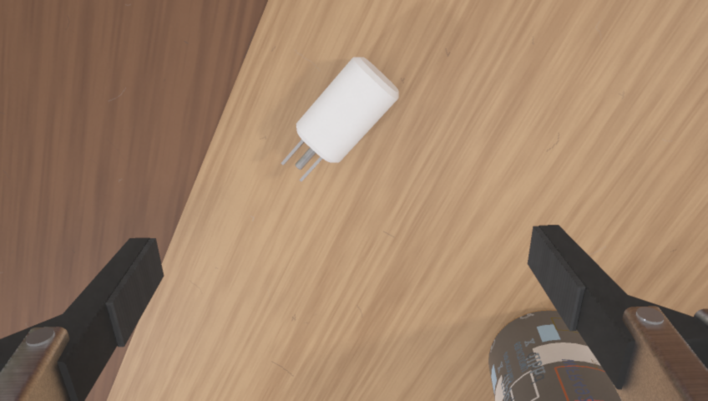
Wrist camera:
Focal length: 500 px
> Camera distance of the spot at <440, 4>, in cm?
24.8 cm
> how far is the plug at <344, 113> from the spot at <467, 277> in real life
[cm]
12.0 cm
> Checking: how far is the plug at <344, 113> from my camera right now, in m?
0.238 m
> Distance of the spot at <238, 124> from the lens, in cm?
28.1 cm
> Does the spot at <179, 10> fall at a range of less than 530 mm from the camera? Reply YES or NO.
YES
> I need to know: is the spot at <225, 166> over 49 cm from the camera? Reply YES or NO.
NO
